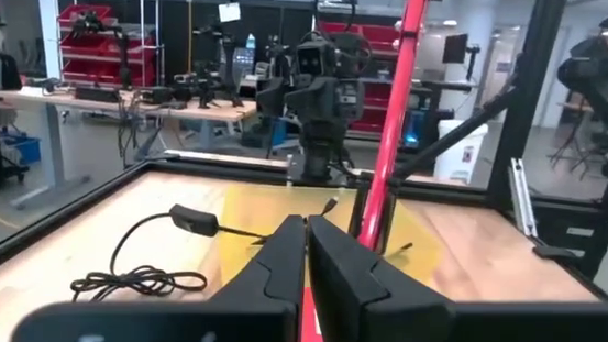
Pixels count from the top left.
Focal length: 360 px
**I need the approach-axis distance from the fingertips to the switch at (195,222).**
Approx. 25.5 centimeters.

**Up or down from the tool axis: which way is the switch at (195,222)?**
Down.

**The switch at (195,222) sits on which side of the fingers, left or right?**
Left.

